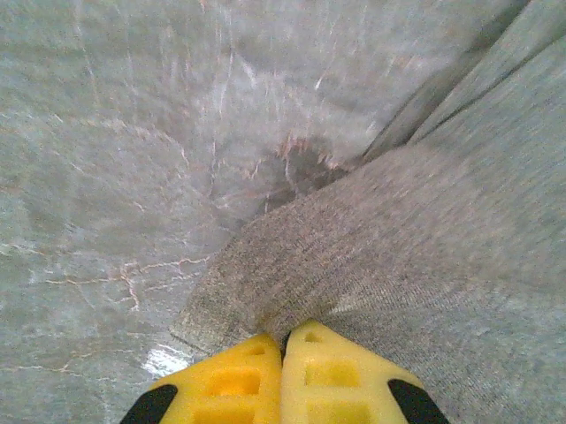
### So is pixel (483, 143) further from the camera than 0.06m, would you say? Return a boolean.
true

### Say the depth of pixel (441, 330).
13.9cm

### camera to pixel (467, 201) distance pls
13.6cm

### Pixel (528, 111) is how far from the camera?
13.1cm

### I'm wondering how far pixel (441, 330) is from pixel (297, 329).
8.1cm

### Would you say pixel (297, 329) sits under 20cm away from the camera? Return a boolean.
true

